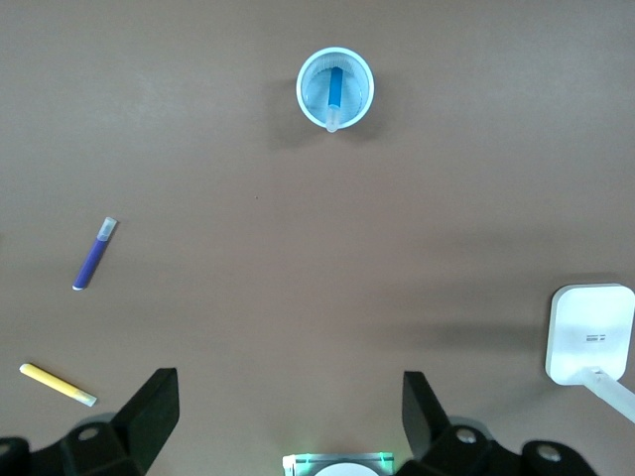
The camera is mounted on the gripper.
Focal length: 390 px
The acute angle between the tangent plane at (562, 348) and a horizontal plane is 3 deg.
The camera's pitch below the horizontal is 76 deg.
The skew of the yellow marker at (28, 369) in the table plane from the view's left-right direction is 33 deg.
